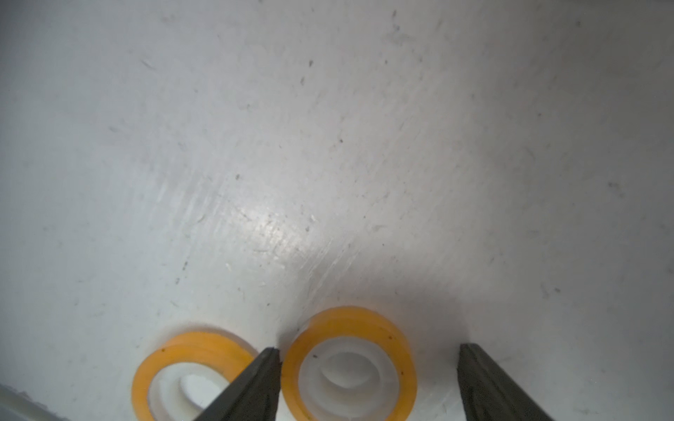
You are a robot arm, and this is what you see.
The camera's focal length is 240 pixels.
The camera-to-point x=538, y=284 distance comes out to 89 mm.
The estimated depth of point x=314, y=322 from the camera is 89 mm.
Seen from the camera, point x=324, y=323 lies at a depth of 88 mm.
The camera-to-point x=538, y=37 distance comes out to 75 mm.
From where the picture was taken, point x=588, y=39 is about 75 mm away.
